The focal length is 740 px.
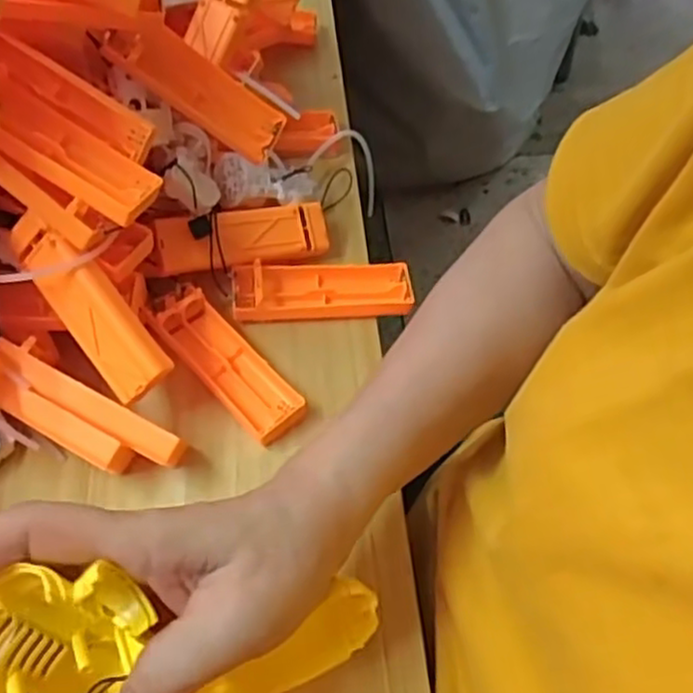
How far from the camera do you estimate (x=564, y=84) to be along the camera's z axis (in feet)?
5.822

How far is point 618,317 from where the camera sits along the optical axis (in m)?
0.259

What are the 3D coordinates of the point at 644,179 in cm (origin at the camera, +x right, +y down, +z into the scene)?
(11.1, -6.3, 28.6)

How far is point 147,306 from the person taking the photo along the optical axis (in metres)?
0.426

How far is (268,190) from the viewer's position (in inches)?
18.29

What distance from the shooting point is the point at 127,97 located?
0.419 m

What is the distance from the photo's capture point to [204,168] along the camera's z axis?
465 mm

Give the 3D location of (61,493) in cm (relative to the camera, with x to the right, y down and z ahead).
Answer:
(-14.8, 7.6, 37.5)

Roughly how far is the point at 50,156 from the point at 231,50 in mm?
175

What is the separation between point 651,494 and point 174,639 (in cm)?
15.3

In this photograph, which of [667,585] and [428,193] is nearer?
[667,585]

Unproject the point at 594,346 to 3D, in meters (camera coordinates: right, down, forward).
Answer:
(0.086, 0.000, 0.266)

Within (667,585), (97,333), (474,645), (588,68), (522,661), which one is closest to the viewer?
(667,585)

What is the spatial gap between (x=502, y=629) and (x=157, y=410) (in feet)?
0.719

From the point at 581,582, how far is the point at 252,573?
0.346 ft

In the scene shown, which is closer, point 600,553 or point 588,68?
point 600,553

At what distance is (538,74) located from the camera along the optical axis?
4.446ft

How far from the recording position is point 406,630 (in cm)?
34.9

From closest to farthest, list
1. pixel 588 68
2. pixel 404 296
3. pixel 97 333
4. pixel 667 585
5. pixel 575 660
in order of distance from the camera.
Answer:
pixel 667 585
pixel 575 660
pixel 97 333
pixel 404 296
pixel 588 68

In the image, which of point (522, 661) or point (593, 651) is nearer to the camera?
point (593, 651)

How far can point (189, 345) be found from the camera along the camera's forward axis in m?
0.428

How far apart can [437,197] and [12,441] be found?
1.248 meters

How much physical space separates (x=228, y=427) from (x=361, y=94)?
3.563ft
